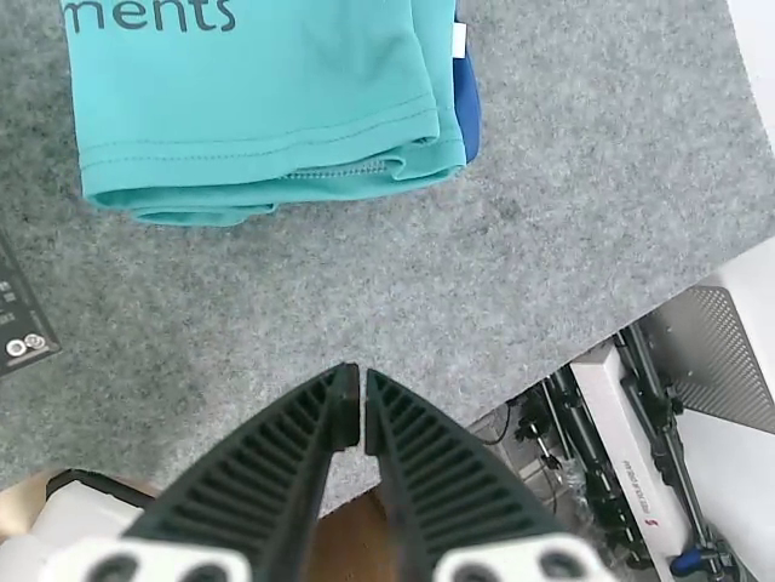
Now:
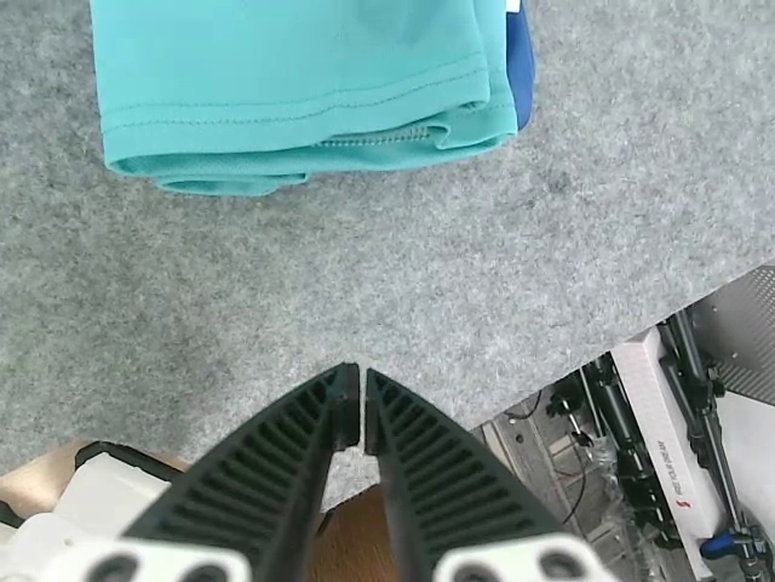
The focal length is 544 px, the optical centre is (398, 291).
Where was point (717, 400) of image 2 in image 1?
[676, 418]
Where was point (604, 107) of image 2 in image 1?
[547, 141]
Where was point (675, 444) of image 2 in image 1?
[639, 463]
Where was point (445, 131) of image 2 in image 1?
[400, 164]
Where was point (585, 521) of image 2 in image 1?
hidden
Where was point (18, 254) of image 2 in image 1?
out of view
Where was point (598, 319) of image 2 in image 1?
[552, 336]
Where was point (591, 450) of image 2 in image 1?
[560, 473]
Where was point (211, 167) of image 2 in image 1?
[184, 199]
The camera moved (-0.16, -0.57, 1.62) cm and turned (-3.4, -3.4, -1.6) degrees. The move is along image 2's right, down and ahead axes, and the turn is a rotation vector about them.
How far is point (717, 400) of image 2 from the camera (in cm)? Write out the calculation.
Match in image 1: (676, 418)
Lens distortion: small
With the camera's turn undone = (676, 418) rotated by (3.4, 3.4, 1.6) degrees = (711, 396)
Parallax in x = 711 - 717 = -6 px, too small to triangulate
Depth by eye ≈ 105.8 cm
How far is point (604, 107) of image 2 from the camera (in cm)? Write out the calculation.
Match in image 1: (547, 141)
Lens distortion: small
With the camera's turn undone = (547, 141) rotated by (3.4, 3.4, 1.6) degrees = (590, 107)
Parallax in x = 590 - 604 = -14 px
Pixels from centre = 590 - 398 = 192 px
Depth = (focal length × move right - pixels from centre × move ahead) / parallax = (544 × (-0.16) - 192 × 1.62) / (-14) = (-87.04 - 311.04) / (-14) = -398.08 / (-14) = 28.4 cm
